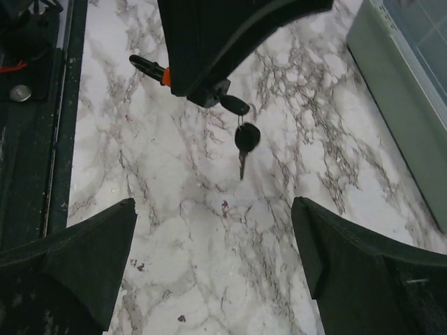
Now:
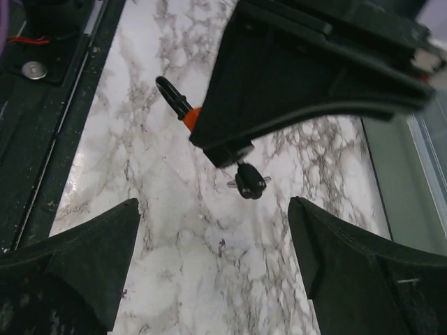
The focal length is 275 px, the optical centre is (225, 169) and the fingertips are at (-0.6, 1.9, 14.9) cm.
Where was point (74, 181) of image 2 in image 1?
[77, 180]
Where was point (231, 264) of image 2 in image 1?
[237, 222]
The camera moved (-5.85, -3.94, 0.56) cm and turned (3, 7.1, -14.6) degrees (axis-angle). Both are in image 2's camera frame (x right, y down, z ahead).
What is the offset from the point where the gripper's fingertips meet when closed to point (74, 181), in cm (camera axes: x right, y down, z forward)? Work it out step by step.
Same point in image 1: (77, 180)
Lens distortion: small
Corrected for the turn = (77, 180) rotated by (-3, -7.1, 14.6) degrees = (30, 150)
Shift in x = 30 − 74 = -44 px
Pixels from centre = 30 − 225 = -195 px
Depth = (focal length × move right − pixels from centre × move ahead) ÷ shift = (275 × (-5.85) − (-195) × 0.56) ÷ (-44) = (-1608.75 − (-109.2)) ÷ (-44) = -1499.55 ÷ (-44) = 34.1 cm
Right of the camera ≈ -19.0 cm
Down from the camera ≈ 1.5 cm
Offset = (right, down, depth) − fingertips = (-19.0, 1.5, 34.1) − (-0.6, 1.9, 14.9) = (-18.4, -0.4, 19.2) cm
Between the fingers? no
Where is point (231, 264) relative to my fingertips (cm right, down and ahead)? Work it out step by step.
Same point in image 1: (237, 222)
Lens distortion: small
Corrected for the turn = (237, 222) rotated by (-3, -7.1, 14.6) degrees = (187, 234)
Shift in x = 187 − 231 = -44 px
Pixels from centre = 187 − 225 = -38 px
Depth = (focal length × move right − pixels from centre × move ahead) ÷ shift = (275 × (-5.85) − (-38) × 0.56) ÷ (-44) = (-1608.75 − (-21.28)) ÷ (-44) = -1587.47 ÷ (-44) = 36.1 cm
Right of the camera = (x − centre x) × depth ÷ focal length = (231 − 225) × 36.1 ÷ 275 = 0.8 cm
Down from the camera = (y − centre y) × depth ÷ focal length = (264 − 169) × 36.1 ÷ 275 = 12.5 cm
Offset = (right, down, depth) − fingertips = (0.8, 12.5, 36.1) − (-0.6, 1.9, 14.9) = (1.4, 10.6, 21.2) cm
Between the fingers? no
